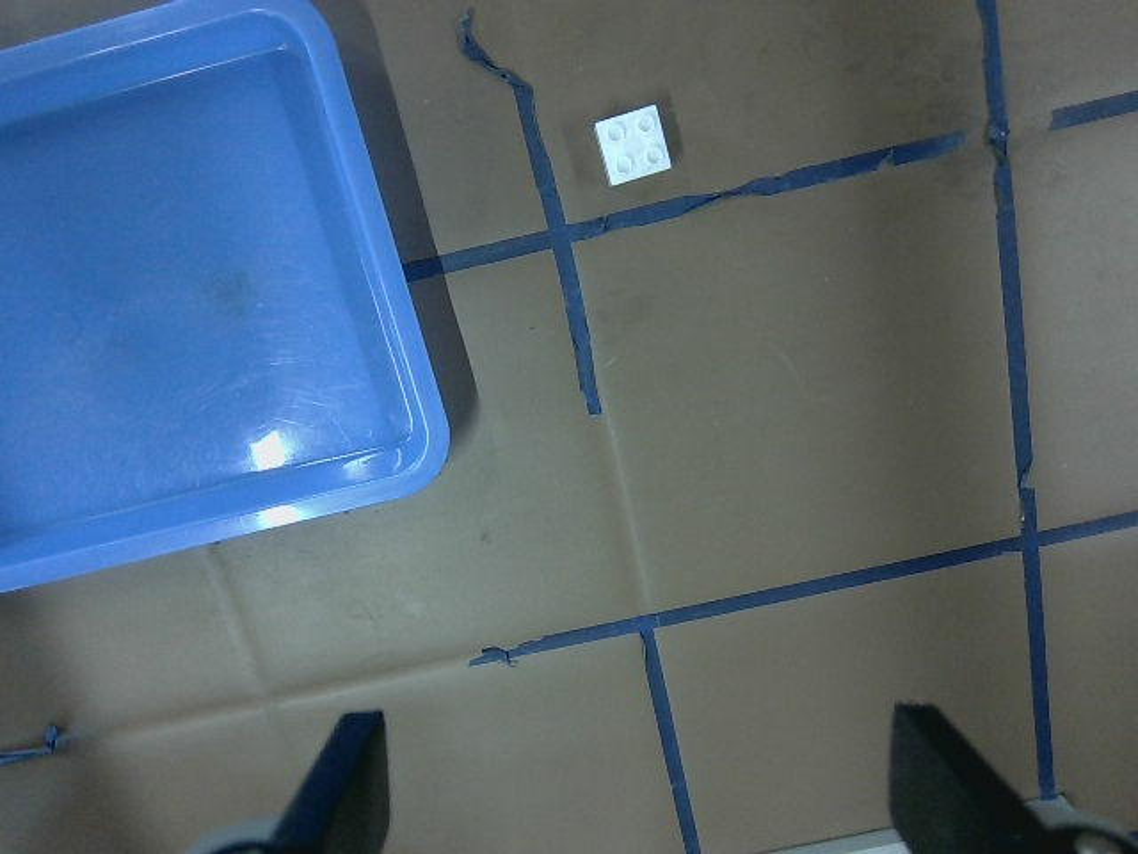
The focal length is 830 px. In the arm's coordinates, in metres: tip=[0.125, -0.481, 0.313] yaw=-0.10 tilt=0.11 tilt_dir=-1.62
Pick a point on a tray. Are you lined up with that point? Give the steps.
Tray: pixel (178, 267)
Where the gripper would land: (591, 407)
Offset right in the picture ≈ -0.222 m
Offset up in the picture ≈ 0.083 m
Picture right, in the arm's axes = (cos(yaw), sin(yaw)) = (cos(-0.10), sin(-0.10)) = (0.995, -0.100)
Picture up, in the arm's axes = (-sin(yaw), cos(yaw)) = (0.100, 0.995)
Move = offset right × picture right + offset up × picture up = -0.222 × (0.995, -0.100) + 0.083 × (0.100, 0.995) = (-0.213, 0.105) m
Goal = tip + move = (0.125, -0.481) + (-0.213, 0.105) = (-0.088, -0.376) m
Length of the move = √((-0.213)² + 0.105²) = 0.237 m
Lined up (within 0.02 m)? 0.237 ≥ 0.02, so no
